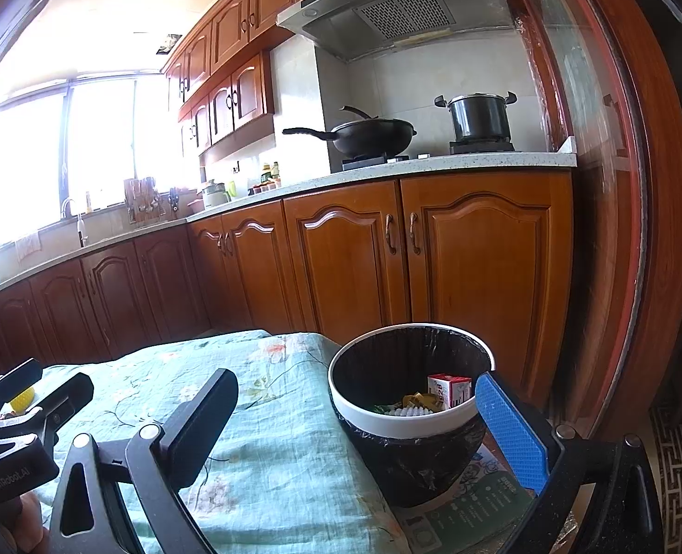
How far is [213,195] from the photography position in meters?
1.608

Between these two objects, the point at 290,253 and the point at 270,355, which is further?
the point at 290,253

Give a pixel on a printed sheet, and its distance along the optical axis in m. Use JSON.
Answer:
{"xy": [468, 507], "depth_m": 0.286}

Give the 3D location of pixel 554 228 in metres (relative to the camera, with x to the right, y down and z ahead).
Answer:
(0.476, -0.115, 0.507)

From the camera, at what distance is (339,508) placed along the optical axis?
0.165 meters

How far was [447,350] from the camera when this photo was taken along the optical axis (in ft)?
1.238

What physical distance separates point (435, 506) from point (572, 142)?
721 mm

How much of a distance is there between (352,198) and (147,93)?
87.29 inches

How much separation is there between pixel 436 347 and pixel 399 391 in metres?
0.087

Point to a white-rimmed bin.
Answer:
(411, 415)

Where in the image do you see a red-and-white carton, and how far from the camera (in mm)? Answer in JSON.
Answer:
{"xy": [448, 390], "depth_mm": 314}

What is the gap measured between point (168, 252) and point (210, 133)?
81.6 cm

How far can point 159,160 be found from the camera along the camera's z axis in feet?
5.908

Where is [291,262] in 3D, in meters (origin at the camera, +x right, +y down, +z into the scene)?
(-0.178, -0.052, 1.030)

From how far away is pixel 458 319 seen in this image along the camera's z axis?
0.723 m

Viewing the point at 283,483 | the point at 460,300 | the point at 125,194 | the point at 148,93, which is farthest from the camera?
the point at 148,93

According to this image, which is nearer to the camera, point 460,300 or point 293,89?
point 460,300

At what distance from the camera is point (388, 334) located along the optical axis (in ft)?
1.327

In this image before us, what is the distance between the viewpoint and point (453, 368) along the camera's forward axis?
0.371 meters

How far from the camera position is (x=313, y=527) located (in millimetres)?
148
